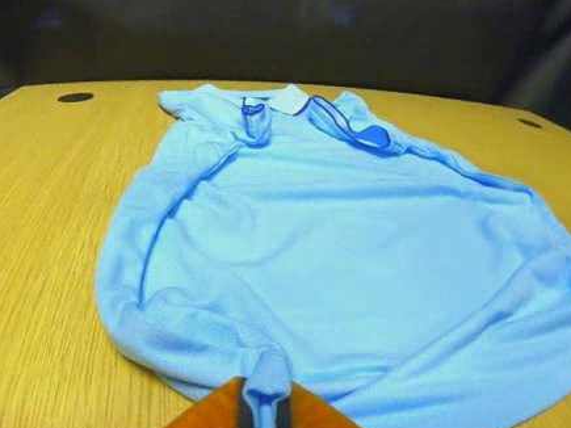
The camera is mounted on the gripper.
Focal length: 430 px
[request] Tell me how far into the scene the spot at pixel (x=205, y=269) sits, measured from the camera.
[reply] About 0.214 m.
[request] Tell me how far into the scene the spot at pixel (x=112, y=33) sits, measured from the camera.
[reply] About 0.608 m.
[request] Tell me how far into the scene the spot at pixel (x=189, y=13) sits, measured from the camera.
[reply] About 0.619 m.
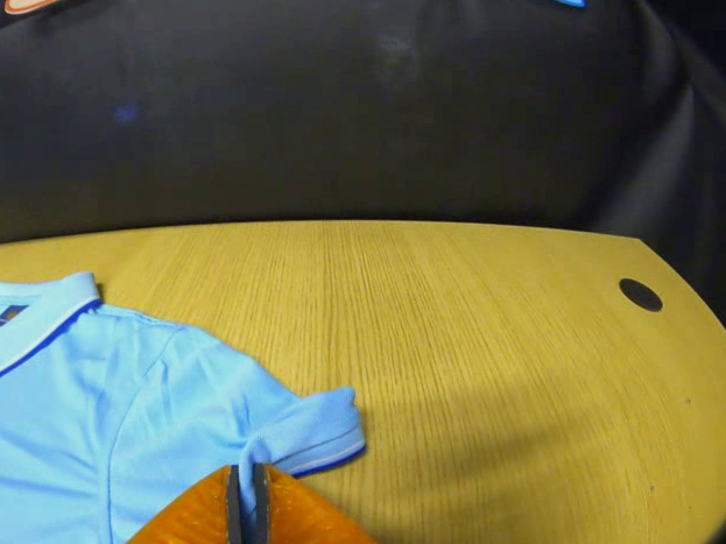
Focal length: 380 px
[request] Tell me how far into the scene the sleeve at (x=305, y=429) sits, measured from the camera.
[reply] About 0.156 m.
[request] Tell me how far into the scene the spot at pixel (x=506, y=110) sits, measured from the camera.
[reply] About 0.368 m.
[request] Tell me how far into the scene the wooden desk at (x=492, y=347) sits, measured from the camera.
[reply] About 0.251 m.
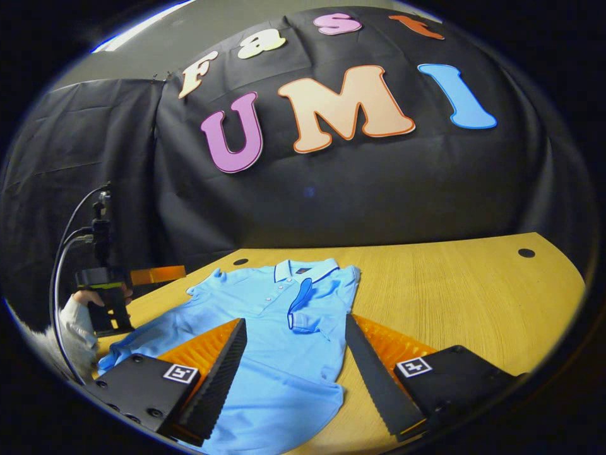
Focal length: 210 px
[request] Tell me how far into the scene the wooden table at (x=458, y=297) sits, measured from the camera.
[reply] About 0.250 m.
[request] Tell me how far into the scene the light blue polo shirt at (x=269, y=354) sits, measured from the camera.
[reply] About 0.230 m.
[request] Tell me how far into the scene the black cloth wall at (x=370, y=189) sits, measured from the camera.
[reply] About 0.551 m.
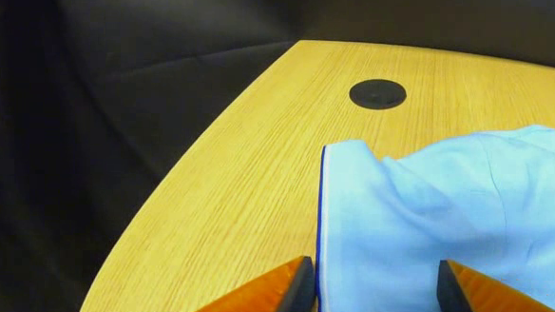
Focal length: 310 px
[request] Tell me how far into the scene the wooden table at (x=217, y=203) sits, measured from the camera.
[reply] About 0.196 m.
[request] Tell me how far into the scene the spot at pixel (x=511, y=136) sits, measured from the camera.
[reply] About 0.183 m.
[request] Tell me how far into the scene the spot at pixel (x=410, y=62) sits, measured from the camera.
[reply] About 0.305 m.
